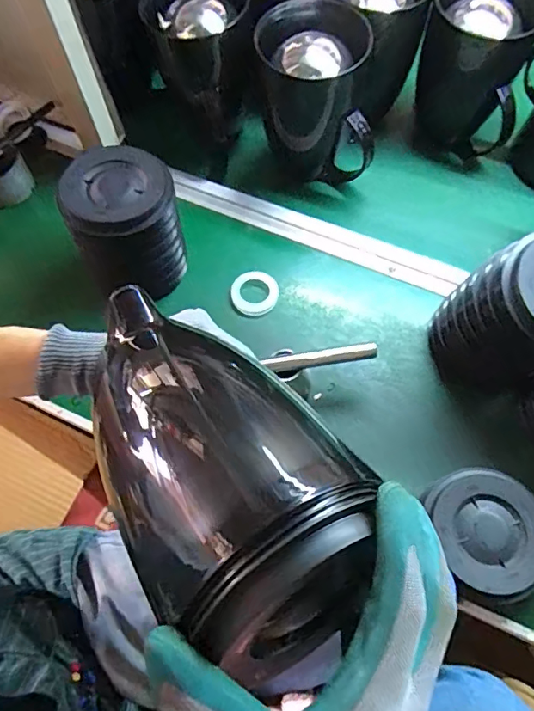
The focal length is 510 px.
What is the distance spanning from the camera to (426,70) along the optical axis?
669 millimetres

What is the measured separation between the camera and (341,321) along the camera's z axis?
2.075 ft

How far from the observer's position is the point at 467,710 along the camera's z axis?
1.184 ft

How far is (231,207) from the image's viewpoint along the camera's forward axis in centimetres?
70.2

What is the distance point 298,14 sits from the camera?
59.5 centimetres

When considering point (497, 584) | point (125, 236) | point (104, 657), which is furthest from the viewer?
point (125, 236)

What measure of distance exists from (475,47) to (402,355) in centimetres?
38.6

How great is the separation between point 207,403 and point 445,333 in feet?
1.131

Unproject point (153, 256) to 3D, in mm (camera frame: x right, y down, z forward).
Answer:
(-130, -113, 586)

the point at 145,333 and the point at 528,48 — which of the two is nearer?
the point at 145,333

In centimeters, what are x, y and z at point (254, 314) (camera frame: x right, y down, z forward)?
(-1.6, -5.2, 64.1)

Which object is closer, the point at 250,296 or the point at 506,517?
the point at 506,517

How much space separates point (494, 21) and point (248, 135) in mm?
341

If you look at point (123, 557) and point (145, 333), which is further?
point (123, 557)

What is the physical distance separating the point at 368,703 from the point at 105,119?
0.875m

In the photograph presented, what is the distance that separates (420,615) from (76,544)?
0.366 meters

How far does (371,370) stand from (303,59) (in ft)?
1.211

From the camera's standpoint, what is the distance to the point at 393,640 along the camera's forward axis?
0.198 metres

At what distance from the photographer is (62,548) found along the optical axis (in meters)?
0.467

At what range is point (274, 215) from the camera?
69.0 centimetres

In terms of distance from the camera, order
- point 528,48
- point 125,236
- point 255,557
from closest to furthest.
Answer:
point 255,557
point 125,236
point 528,48

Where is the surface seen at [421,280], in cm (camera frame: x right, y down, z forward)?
(20.0, -9.6, 66.1)

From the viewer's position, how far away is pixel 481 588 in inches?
18.35
